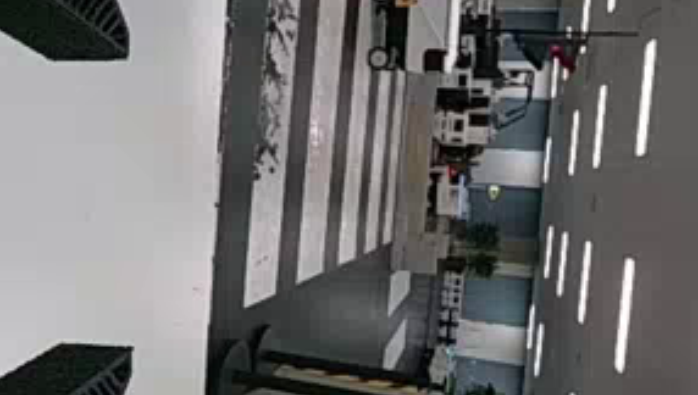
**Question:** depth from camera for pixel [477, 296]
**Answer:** 1429.5 centimeters

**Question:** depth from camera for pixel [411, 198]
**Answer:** 725.4 centimeters

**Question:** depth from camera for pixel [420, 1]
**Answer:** 434.2 centimeters

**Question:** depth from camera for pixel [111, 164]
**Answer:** 44.8 centimeters

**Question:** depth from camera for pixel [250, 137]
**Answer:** 241.7 centimeters

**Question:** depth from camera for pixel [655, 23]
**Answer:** 584.2 centimeters

